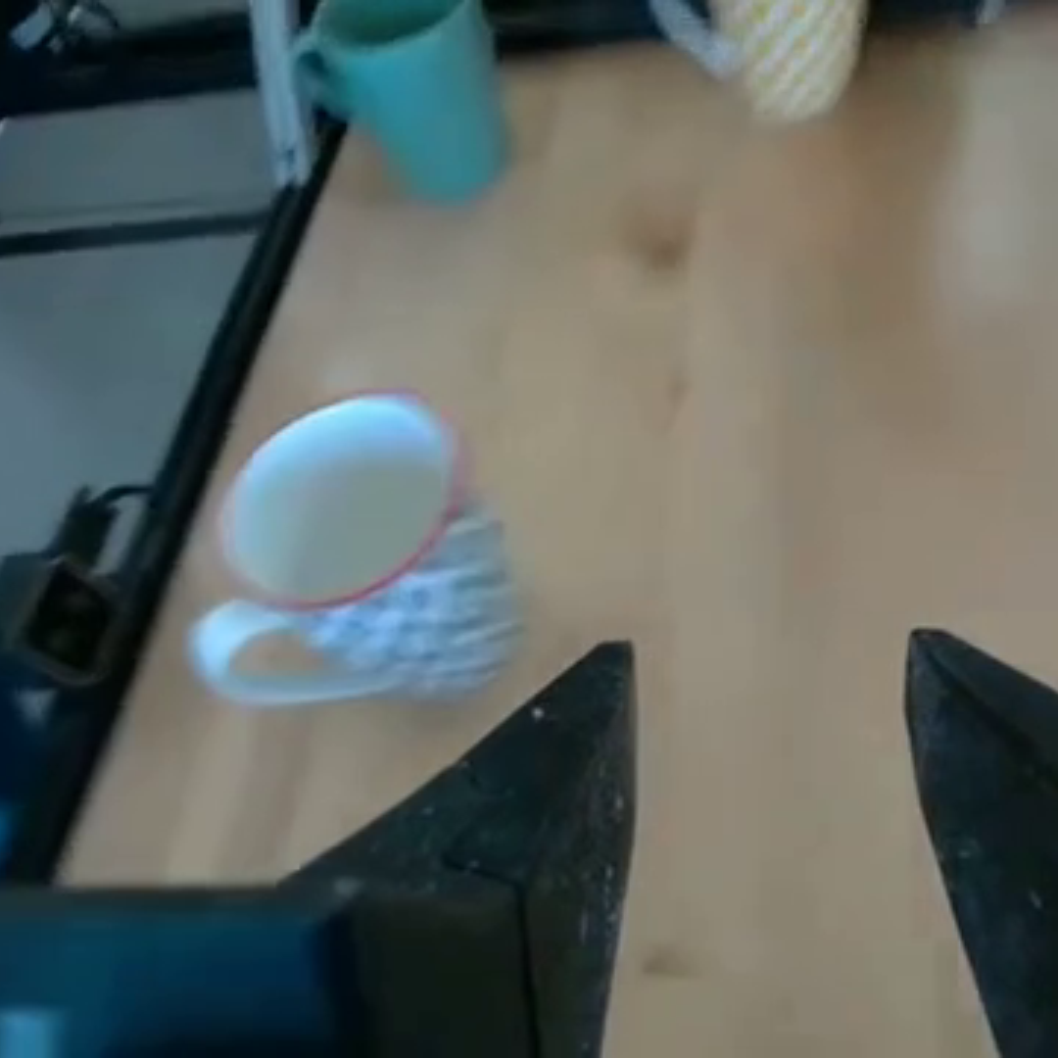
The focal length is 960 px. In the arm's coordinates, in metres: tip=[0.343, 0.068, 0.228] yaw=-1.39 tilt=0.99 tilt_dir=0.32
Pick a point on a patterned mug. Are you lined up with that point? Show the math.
Patterned mug: pixel (365, 548)
Spot straight below the gripper: (854, 1020)
Offset right in the picture ~ -0.151 m
Offset up in the picture ~ 0.139 m
Picture right, in the arm's axes = (cos(yaw), sin(yaw)) = (cos(-1.39), sin(-1.39)) = (0.180, -0.984)
Picture up, in the arm's axes = (-sin(yaw), cos(yaw)) = (0.984, 0.180)
Move = offset right * picture right + offset up * picture up = -0.151 * (0.180, -0.984) + 0.139 * (0.984, 0.180) = (0.110, 0.174) m
Target = tip + move = (0.343, 0.068) + (0.110, 0.174) = (0.453, 0.242) m
Length of the move = sqrt(0.110**2 + 0.174**2) = 0.206 m
Lined up (within 0.02 m)? 0.206 >= 0.02, so no
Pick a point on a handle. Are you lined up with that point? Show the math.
Handle: pixel (242, 621)
Spot straight below the gripper: (854, 1020)
Offset right in the picture ~ -0.185 m
Offset up in the picture ~ 0.108 m
Picture right, in the arm's axes = (cos(yaw), sin(yaw)) = (cos(-1.39), sin(-1.39)) = (0.180, -0.984)
Picture up, in the arm's axes = (-sin(yaw), cos(yaw)) = (0.984, 0.180)
Move = offset right * picture right + offset up * picture up = -0.185 * (0.180, -0.984) + 0.108 * (0.984, 0.180) = (0.073, 0.201) m
Target = tip + move = (0.343, 0.068) + (0.073, 0.201) = (0.416, 0.269) m
Length of the move = sqrt(0.073**2 + 0.201**2) = 0.214 m
Lined up (within 0.02 m)? 0.214 >= 0.02, so no
